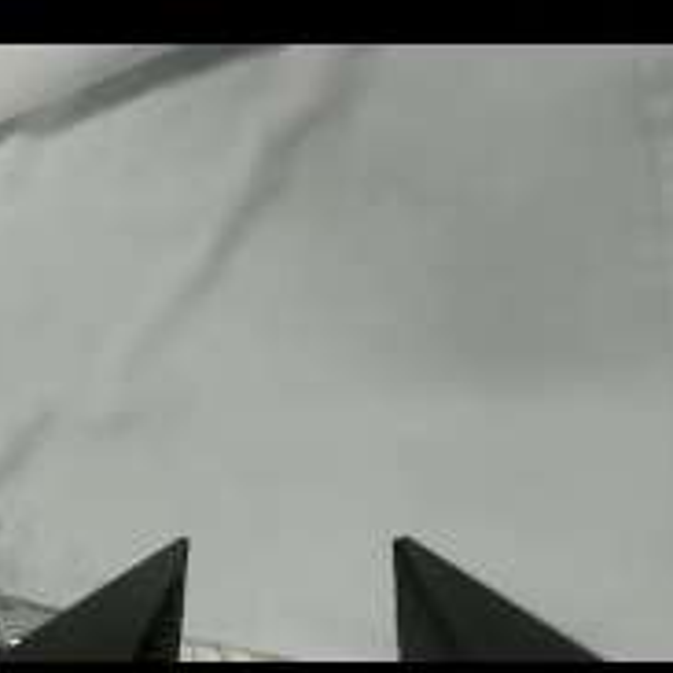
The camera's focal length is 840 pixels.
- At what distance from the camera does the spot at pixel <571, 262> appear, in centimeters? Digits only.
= 22.5
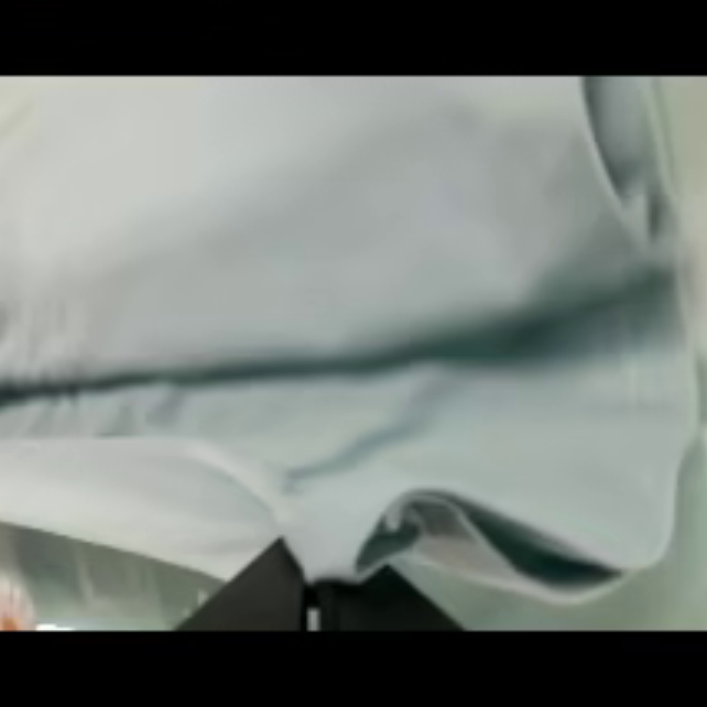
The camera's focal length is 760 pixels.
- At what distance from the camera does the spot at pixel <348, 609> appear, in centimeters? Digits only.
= 14.3
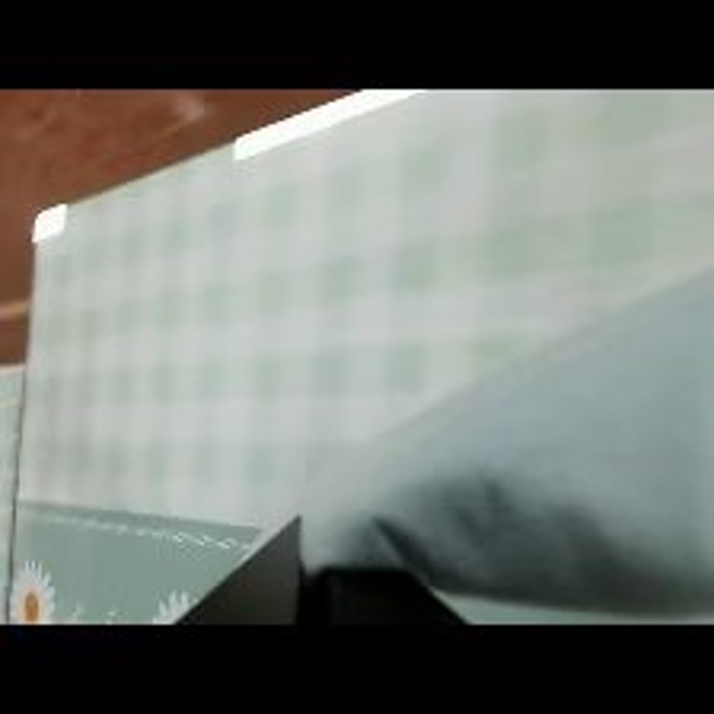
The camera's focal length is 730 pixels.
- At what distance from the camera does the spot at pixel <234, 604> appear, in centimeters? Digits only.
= 13.7
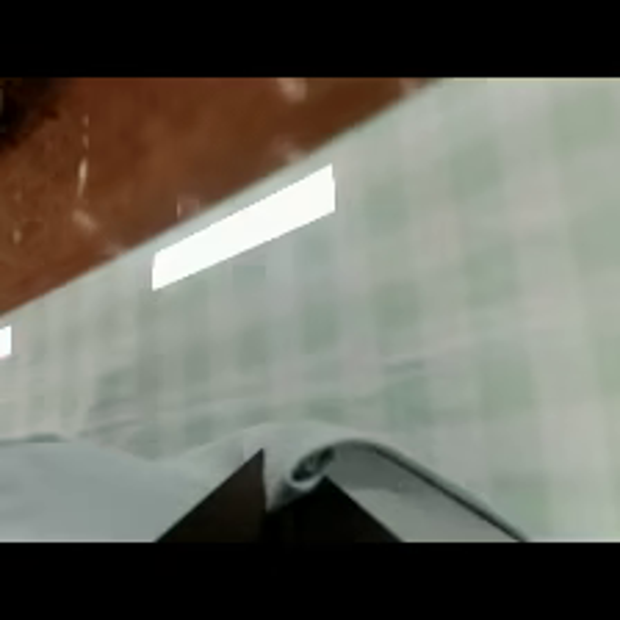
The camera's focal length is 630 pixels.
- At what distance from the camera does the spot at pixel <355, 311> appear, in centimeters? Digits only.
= 55.5
